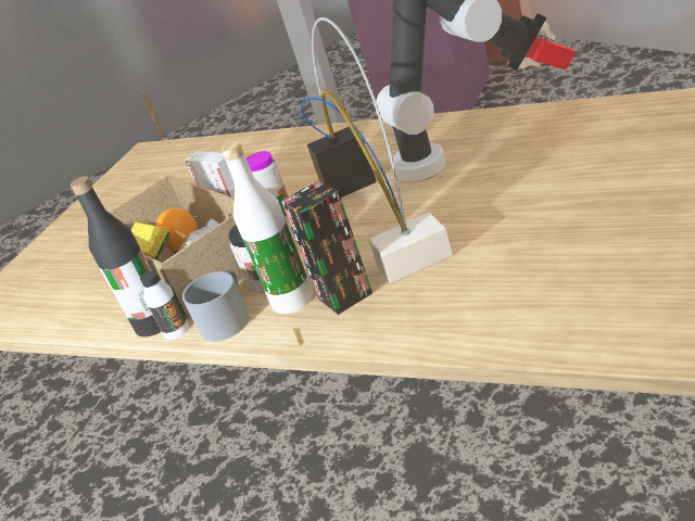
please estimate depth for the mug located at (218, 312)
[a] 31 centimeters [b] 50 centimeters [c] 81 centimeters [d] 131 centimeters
[d] 131 centimeters

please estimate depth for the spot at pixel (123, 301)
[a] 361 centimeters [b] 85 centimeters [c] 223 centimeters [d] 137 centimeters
[d] 137 centimeters

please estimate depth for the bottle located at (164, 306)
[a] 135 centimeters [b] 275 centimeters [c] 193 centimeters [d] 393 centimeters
[a] 135 centimeters

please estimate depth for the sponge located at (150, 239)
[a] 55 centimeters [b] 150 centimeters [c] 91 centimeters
[b] 150 centimeters

